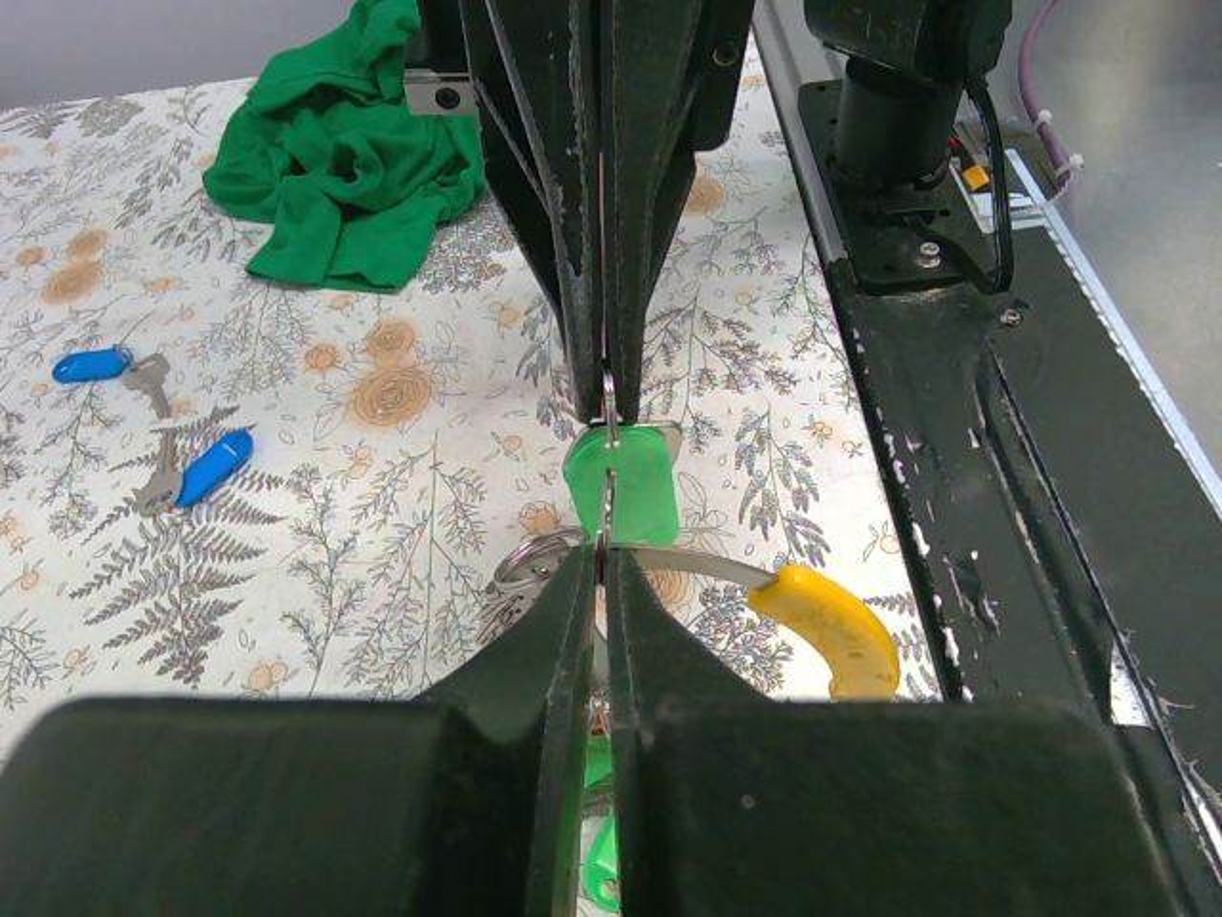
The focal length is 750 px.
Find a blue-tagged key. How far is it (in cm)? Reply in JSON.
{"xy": [96, 363], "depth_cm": 42.2}
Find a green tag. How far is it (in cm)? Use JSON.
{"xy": [646, 505], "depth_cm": 15.9}
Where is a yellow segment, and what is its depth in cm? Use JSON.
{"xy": [804, 600], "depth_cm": 15.4}
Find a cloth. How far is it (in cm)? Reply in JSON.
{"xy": [325, 157], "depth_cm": 47.9}
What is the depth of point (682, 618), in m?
0.301
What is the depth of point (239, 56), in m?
0.648
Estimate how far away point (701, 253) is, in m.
0.426
